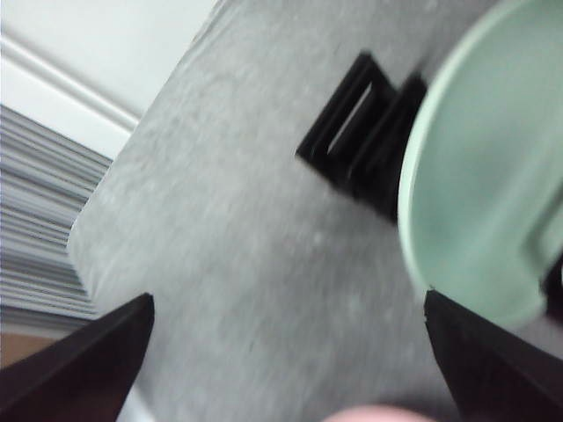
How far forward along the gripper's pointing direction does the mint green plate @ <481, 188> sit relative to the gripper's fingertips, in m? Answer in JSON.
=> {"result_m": 0.131}
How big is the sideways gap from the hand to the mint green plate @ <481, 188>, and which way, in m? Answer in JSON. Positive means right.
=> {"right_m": 0.119}
